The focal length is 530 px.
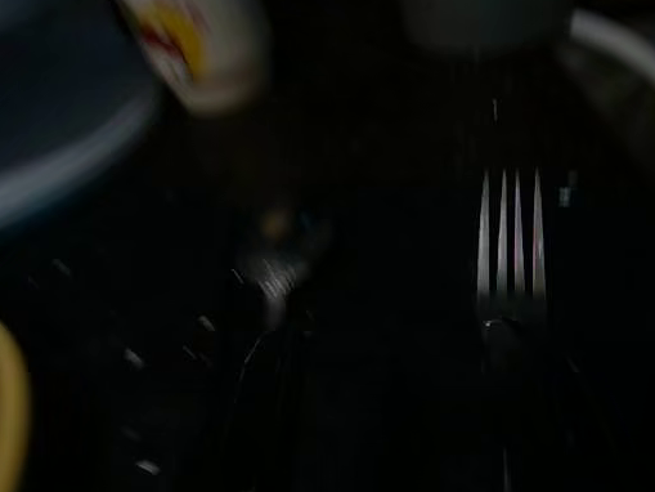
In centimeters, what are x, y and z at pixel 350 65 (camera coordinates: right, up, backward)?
(1.7, 12.7, -37.2)

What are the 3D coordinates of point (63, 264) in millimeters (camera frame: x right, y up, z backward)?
(-136, -10, -278)

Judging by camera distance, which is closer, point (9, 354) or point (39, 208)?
point (9, 354)

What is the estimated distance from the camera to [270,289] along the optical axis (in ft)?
0.76

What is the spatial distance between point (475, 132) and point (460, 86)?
0.06 meters

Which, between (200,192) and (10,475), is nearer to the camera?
(10,475)

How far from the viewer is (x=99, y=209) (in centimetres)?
30.7

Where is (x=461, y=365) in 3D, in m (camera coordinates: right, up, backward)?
(0.047, -0.042, -0.180)

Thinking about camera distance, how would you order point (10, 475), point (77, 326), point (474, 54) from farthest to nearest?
point (474, 54) > point (77, 326) > point (10, 475)

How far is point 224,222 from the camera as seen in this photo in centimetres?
27.4

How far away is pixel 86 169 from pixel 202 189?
7.4 centimetres

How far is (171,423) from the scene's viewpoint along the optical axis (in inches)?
7.77

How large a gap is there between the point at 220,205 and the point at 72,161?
0.320 ft

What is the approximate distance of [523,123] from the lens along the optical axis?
0.949ft

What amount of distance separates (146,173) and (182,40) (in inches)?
3.15

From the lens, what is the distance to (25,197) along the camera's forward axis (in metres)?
0.30

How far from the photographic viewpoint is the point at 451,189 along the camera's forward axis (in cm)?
25.6

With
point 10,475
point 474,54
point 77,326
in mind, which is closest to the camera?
point 10,475

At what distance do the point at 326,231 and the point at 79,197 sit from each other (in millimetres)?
159

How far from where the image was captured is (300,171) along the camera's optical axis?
0.29 metres

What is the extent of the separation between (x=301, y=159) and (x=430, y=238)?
10.4cm

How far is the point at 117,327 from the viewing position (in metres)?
0.24
